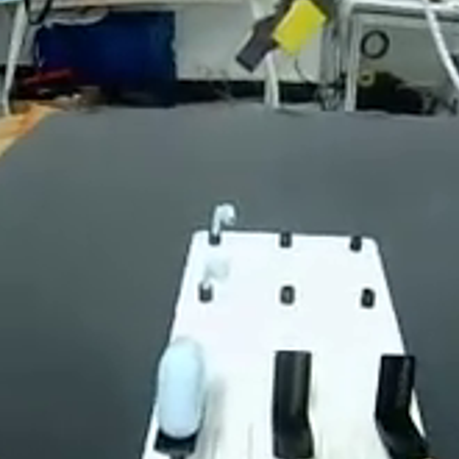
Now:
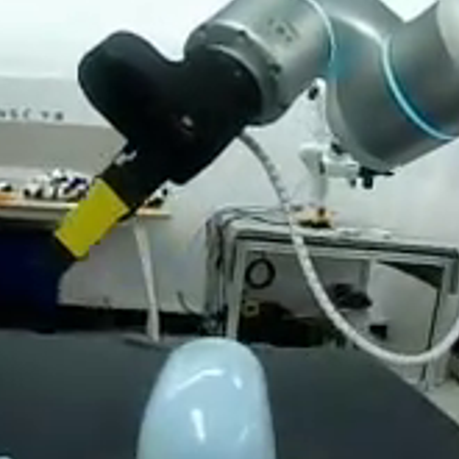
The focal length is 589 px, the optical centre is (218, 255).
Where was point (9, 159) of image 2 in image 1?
out of view
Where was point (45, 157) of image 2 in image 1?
out of view
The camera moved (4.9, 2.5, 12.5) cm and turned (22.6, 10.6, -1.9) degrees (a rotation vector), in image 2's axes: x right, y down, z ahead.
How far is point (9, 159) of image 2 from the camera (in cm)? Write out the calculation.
Same point in image 1: out of view, so can't triangulate
Depth ≈ 295.4 cm
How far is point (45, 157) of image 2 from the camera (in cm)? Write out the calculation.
Same point in image 1: out of view, so can't triangulate
Depth ≈ 297.4 cm
